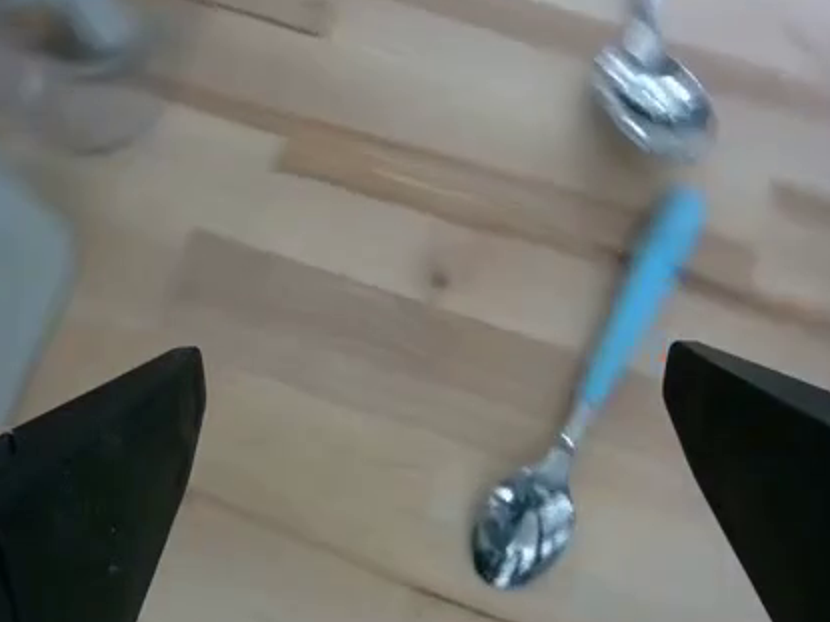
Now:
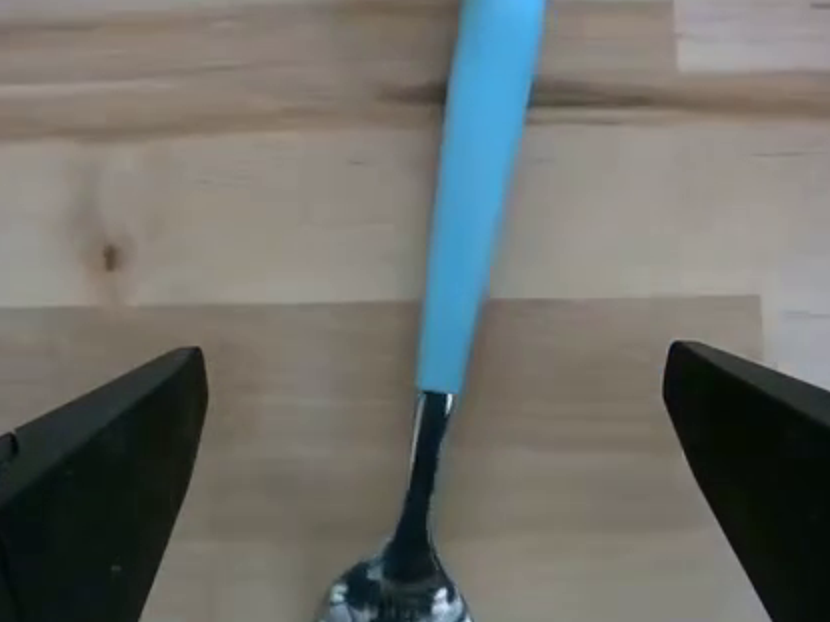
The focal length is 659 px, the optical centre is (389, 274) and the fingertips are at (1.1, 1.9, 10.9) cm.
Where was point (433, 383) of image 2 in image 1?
[591, 399]
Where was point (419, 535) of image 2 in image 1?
[554, 470]
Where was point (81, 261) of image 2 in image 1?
[423, 277]
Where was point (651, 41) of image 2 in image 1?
[739, 264]
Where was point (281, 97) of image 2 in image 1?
[544, 230]
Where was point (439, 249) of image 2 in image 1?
[609, 334]
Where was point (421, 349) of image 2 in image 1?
[587, 380]
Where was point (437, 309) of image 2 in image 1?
[602, 363]
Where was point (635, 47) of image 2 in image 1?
[730, 264]
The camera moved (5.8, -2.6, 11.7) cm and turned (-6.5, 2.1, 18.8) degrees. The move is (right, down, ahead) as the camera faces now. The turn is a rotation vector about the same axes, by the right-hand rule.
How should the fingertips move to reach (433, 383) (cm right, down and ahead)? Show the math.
In image 1: (591, 399)
Lens distortion: small
Without the rotation = (591, 399) rotated by (6.5, -2.1, -18.8) degrees = (580, 257)
Shift in x = 580 − 433 = 147 px
Pixels from centre = 580 − 389 = 191 px
Depth = (focal length × move right − pixels from centre × move ahead) ÷ shift = (659 × 5.8 − 191 × 11.7) ÷ 147 = (3822.2 − 2234.7) ÷ 147 = 1587.5 ÷ 147 = 10.8 cm
Right of the camera = (x − centre x) × depth ÷ focal length = (433 − 389) × 10.8 ÷ 659 = 0.7 cm
Down from the camera = (y − centre y) × depth ÷ focal length = (383 − 274) × 10.8 ÷ 659 = 1.8 cm
Offset = (right, down, depth) − fingertips = (0.7, 1.8, 10.8) − (1.1, 1.9, 10.9) = (-0.4, -0.1, -0.1) cm
Between the fingers? yes
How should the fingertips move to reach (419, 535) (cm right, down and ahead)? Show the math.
In image 1: (554, 470)
Lens distortion: small
Without the rotation = (554, 470) rotated by (6.5, -2.1, -18.8) degrees = (566, 334)
Shift in y = 334 − 535 = -201 px
Pixels from centre = 334 − 274 = 60 px
Depth = (focal length × move down − pixels from centre × move ahead) ÷ shift = (659 × (-2.6) − 60 × 11.7) ÷ (-201) = (-1713.4 − 702) ÷ (-201) = -2415.4 ÷ (-201) = 12.0 cm
Right of the camera = (x − centre x) × depth ÷ focal length = (419 − 389) × 12.0 ÷ 659 = 0.5 cm
Down from the camera = (y − centre y) × depth ÷ focal length = (535 − 274) × 12.0 ÷ 659 = 4.8 cm
Offset = (right, down, depth) − fingertips = (0.5, 4.8, 12.0) − (1.1, 1.9, 10.9) = (-0.6, 2.9, 1.1) cm
Between the fingers? no
